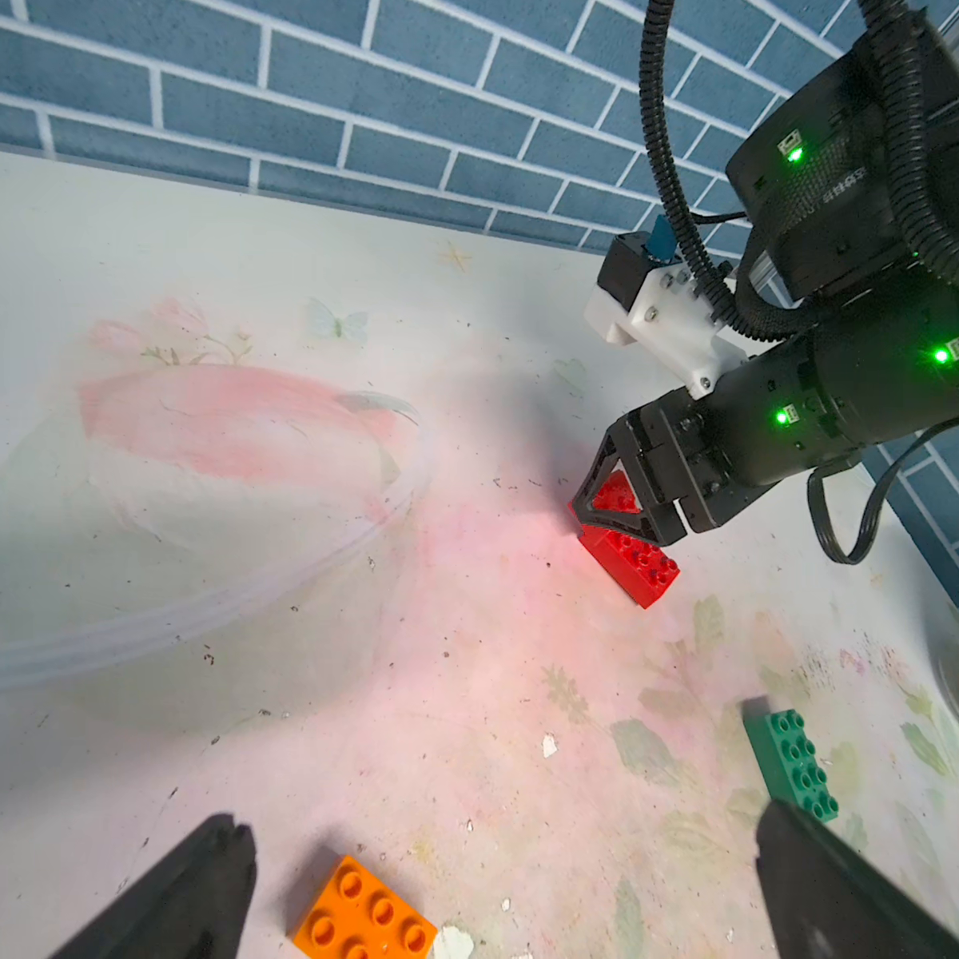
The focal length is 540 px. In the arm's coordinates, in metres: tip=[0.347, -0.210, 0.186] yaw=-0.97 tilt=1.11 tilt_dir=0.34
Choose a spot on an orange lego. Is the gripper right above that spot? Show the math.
Orange lego: at (364, 924)
Where the gripper would land: (318, 860)
Offset right in the image ≈ 0.017 m
Offset up in the image ≈ -0.020 m
Image right, in the arm's axes = (cos(yaw), sin(yaw)) = (cos(-0.97), sin(-0.97)) = (0.565, -0.825)
Image up, in the arm's axes = (-sin(yaw), cos(yaw)) = (0.825, 0.565)
Move = offset right * image right + offset up * image up = 0.017 * (0.565, -0.825) + (-0.020) * (0.825, 0.565) = (-0.007, -0.025) m
Goal = tip + move = (0.347, -0.210) + (-0.007, -0.025) = (0.340, -0.235) m
Length of the move = sqrt((-0.007)^2 + (-0.025)^2) = 0.026 m
Lined up (within 0.02 m)? 0.026 >= 0.02, so no
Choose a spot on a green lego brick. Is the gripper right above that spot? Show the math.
Green lego brick: at (795, 777)
Where the gripper would land: (318, 860)
Offset right in the image ≈ 0.278 m
Offset up in the image ≈ 0.042 m
Image right, in the arm's axes = (cos(yaw), sin(yaw)) = (cos(-0.97), sin(-0.97)) = (0.565, -0.825)
Image up, in the arm's axes = (-sin(yaw), cos(yaw)) = (0.825, 0.565)
Move = offset right * image right + offset up * image up = 0.278 * (0.565, -0.825) + 0.042 * (0.825, 0.565) = (0.192, -0.206) m
Goal = tip + move = (0.347, -0.210) + (0.192, -0.206) = (0.539, -0.416) m
Length of the move = sqrt(0.192^2 + (-0.206)^2) = 0.282 m
Lined up (within 0.02 m)? 0.282 >= 0.02, so no
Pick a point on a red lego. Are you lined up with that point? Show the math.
Red lego: at (641, 567)
Where the gripper would land: (318, 860)
Offset right in the image ≈ 0.169 m
Offset up in the image ≈ 0.150 m
Image right, in the arm's axes = (cos(yaw), sin(yaw)) = (cos(-0.97), sin(-0.97)) = (0.565, -0.825)
Image up, in the arm's axes = (-sin(yaw), cos(yaw)) = (0.825, 0.565)
Move = offset right * image right + offset up * image up = 0.169 * (0.565, -0.825) + 0.150 * (0.825, 0.565) = (0.219, -0.055) m
Goal = tip + move = (0.347, -0.210) + (0.219, -0.055) = (0.566, -0.265) m
Length of the move = sqrt(0.219^2 + (-0.055)^2) = 0.226 m
Lined up (within 0.02 m)? 0.226 >= 0.02, so no
